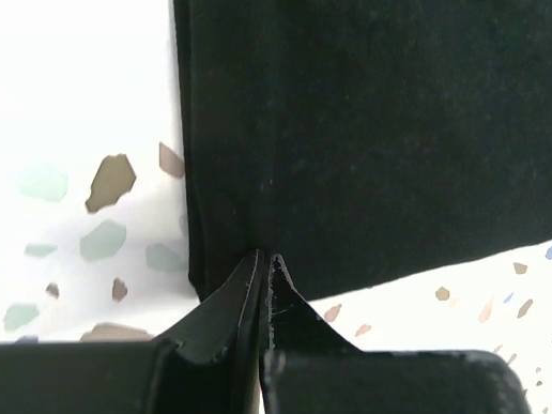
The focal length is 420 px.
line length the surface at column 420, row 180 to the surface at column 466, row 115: 3.3 centimetres
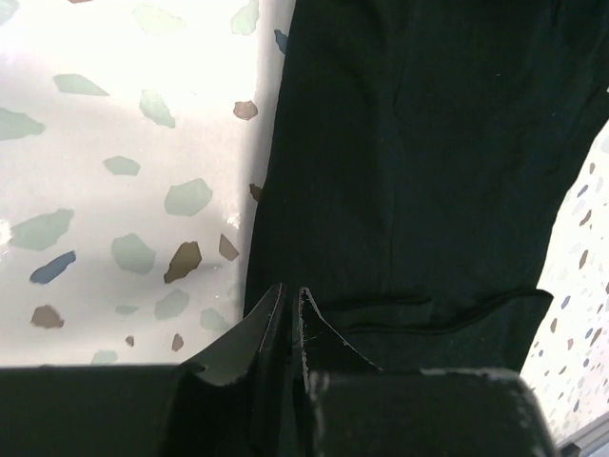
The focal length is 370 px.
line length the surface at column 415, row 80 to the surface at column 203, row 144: 11.0 centimetres
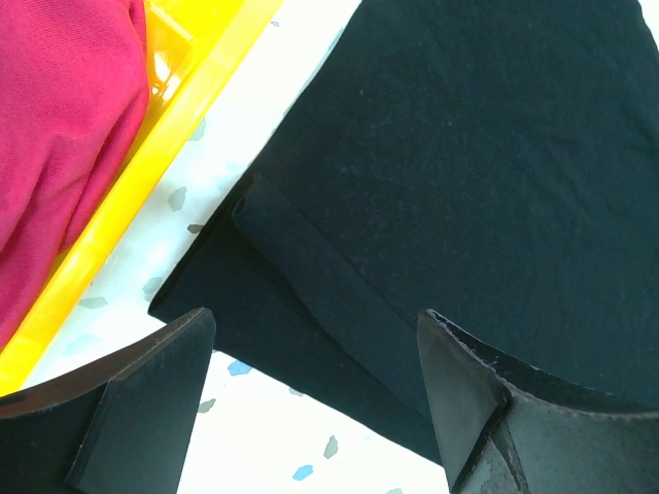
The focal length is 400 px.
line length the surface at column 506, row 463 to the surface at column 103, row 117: 15.6 centimetres
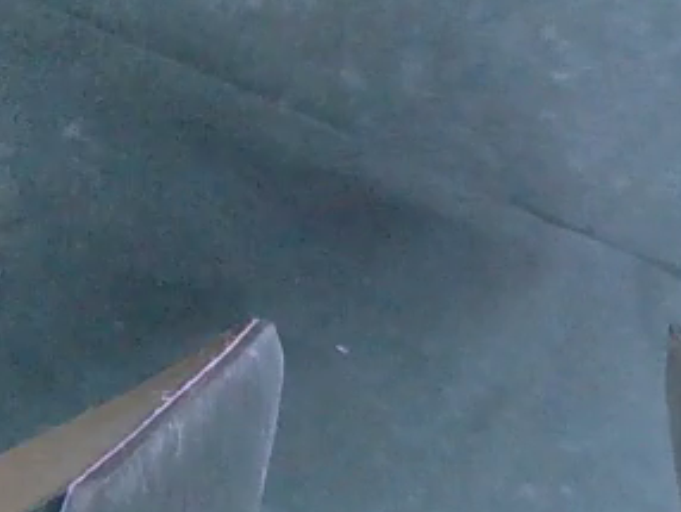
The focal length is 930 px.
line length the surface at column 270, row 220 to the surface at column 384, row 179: 2.1 centimetres
